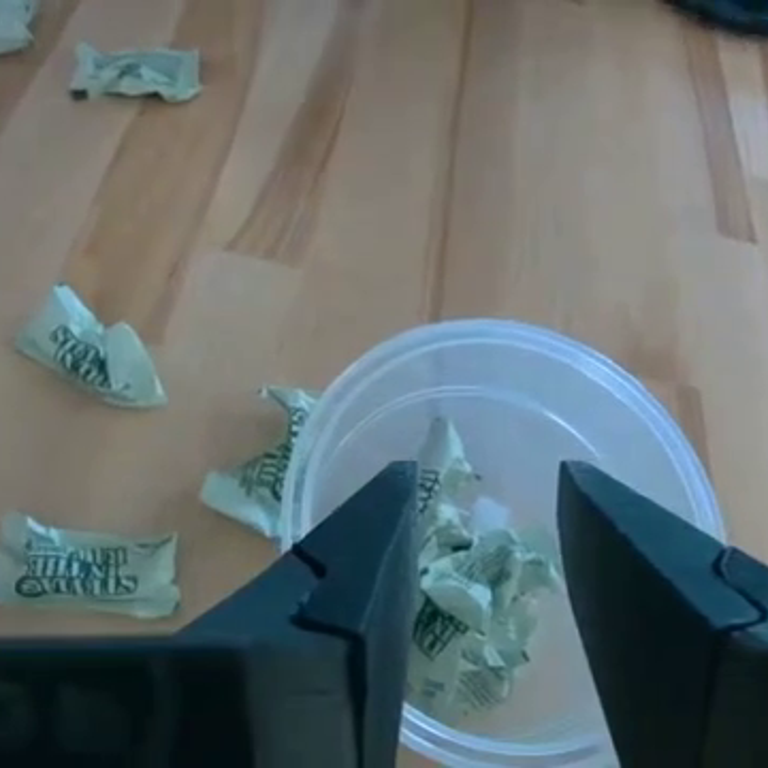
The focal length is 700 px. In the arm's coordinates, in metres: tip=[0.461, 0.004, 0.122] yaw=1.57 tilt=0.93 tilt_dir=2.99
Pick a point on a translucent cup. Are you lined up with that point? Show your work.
Translucent cup: at (542, 404)
Going straight down, the gripper lands at: (389, 654)
Offset right in the image: about 0.033 m
Offset up in the image: about 0.058 m
Image right, in the arm's axes = (cos(yaw), sin(yaw)) = (cos(1.57), sin(1.57)) = (0.001, 1.000)
Image up, in the arm's axes = (-sin(yaw), cos(yaw)) = (-1.000, 0.001)
Move = offset right * image right + offset up * image up = 0.033 * (0.001, 1.000) + 0.058 * (-1.000, 0.001) = (-0.058, 0.033) m
Target = tip + move = (0.461, 0.004) + (-0.058, 0.033) = (0.403, 0.037) m
Distance to move = sqrt((-0.058)^2 + 0.033^2) = 0.067 m
Lined up (within 0.02 m)? 0.067 >= 0.02, so no
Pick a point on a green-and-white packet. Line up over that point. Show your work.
Green-and-white packet: at (92, 353)
Going straight down, the gripper lands at: (389, 654)
Offset right in the image: about -0.107 m
Offset up in the image: about 0.088 m
Image right, in the arm's axes = (cos(yaw), sin(yaw)) = (cos(1.57), sin(1.57)) = (0.001, 1.000)
Image up, in the arm's axes = (-sin(yaw), cos(yaw)) = (-1.000, 0.001)
Move = offset right * image right + offset up * image up = -0.107 * (0.001, 1.000) + 0.088 * (-1.000, 0.001) = (-0.088, -0.107) m
Target = tip + move = (0.461, 0.004) + (-0.088, -0.107) = (0.373, -0.103) m
Distance to move = sqrt((-0.088)^2 + (-0.107)^2) = 0.139 m
Lined up before the move (within 0.02 m)? 0.139 >= 0.02, so no
